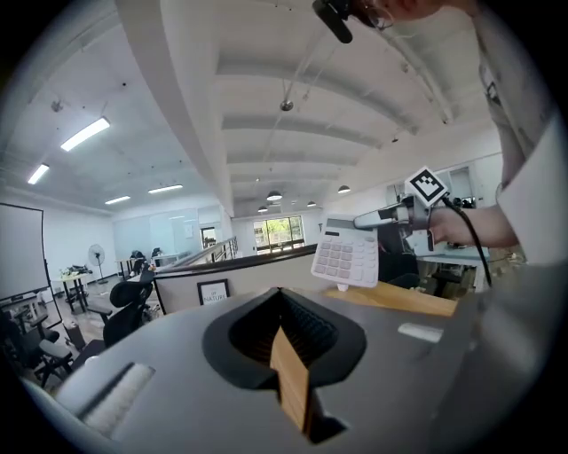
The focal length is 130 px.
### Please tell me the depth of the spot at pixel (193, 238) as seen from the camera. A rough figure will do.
4.6 m

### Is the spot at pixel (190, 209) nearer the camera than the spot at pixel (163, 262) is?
nope

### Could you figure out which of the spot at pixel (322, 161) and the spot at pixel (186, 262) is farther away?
the spot at pixel (322, 161)

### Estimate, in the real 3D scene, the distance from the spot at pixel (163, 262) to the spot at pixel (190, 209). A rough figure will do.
2.3 m

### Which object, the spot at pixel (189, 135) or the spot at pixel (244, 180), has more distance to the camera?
the spot at pixel (244, 180)

